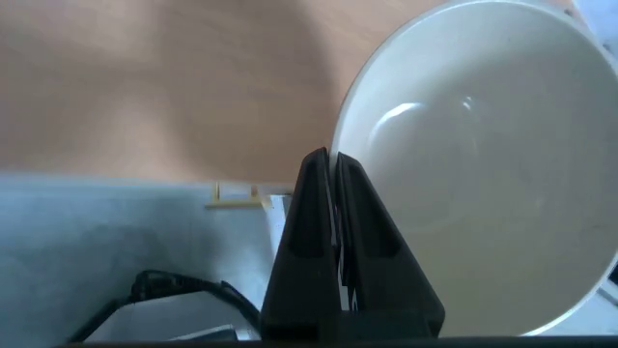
At what distance from the camera does the large bowl at (484, 164) appear?
193 mm
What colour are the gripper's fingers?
Black.
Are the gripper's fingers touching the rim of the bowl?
Yes, they are.
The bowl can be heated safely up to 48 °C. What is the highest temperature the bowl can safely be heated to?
48 °C.
what is distance of pixel (276, 159) to the camera
195 mm
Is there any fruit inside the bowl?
No, it's empty.
